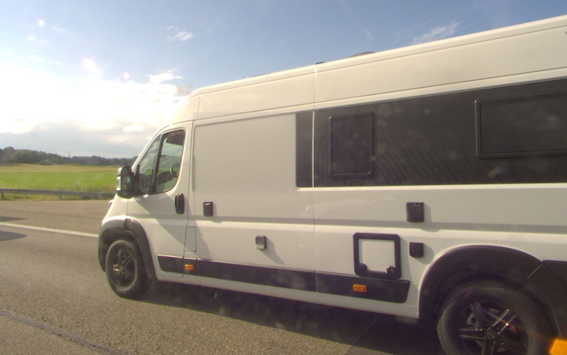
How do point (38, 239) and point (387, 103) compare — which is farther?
point (38, 239)

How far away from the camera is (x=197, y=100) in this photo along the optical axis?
4.31 meters

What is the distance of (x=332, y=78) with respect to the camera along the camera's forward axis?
3.48 metres

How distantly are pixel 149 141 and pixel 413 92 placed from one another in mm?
3043

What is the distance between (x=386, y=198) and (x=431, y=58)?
3.61 feet

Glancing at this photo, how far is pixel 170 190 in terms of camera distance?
4.32 m

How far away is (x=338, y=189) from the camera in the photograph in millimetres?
3348

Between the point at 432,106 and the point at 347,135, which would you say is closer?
the point at 432,106

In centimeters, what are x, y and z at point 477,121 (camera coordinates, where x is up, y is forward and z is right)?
(38, 281, 138)

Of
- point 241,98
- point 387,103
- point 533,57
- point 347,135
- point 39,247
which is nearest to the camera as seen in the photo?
point 533,57

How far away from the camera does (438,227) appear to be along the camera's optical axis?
2.92 meters

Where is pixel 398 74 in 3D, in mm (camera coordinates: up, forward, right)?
(797, 3161, 920)

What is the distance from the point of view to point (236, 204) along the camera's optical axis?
153 inches

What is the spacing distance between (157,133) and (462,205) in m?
3.37

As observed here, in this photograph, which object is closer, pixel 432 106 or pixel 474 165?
pixel 474 165

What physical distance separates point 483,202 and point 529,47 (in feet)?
3.51

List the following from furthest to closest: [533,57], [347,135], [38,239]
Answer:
[38,239] → [347,135] → [533,57]

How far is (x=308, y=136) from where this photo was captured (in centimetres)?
356

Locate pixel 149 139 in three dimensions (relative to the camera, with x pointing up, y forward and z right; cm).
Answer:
(43, 460, -157)

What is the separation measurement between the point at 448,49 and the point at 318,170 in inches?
53.2

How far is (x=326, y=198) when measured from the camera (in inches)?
133

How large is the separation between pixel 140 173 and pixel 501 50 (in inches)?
158

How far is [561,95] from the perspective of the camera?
256 centimetres
